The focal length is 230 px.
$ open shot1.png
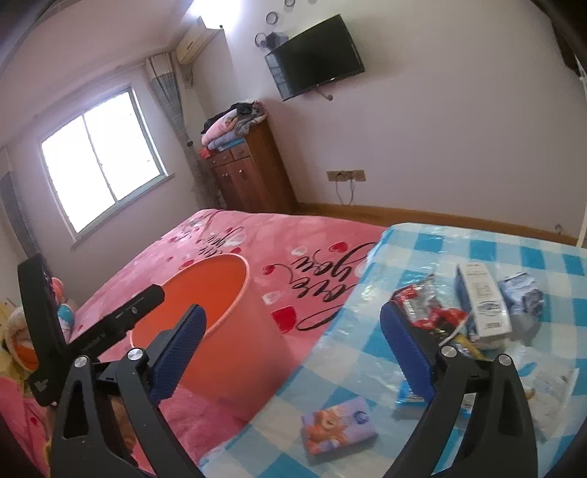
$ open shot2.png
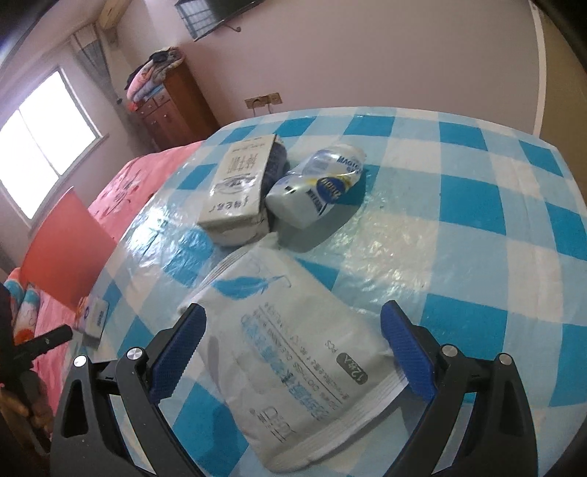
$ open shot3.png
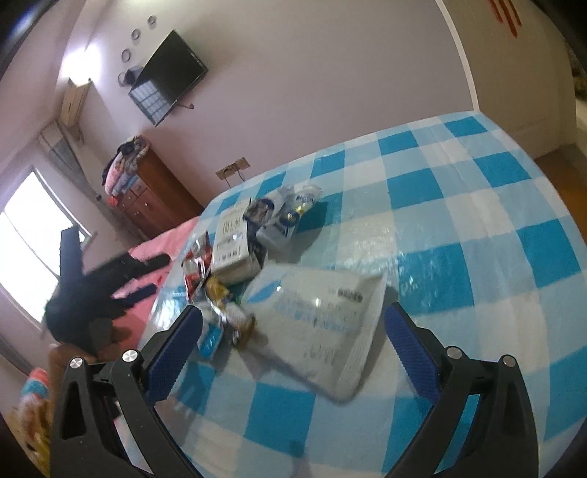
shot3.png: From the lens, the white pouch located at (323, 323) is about 0.153 m away.
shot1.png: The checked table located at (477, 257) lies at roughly 0.305 m from the camera.
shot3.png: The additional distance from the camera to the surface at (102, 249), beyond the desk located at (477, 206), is 1.864 m.
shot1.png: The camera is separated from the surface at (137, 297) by 0.153 m.
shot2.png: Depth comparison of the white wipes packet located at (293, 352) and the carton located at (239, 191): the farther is the carton.
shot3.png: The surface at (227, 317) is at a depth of 0.178 m.
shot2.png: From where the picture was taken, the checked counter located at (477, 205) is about 0.132 m away.
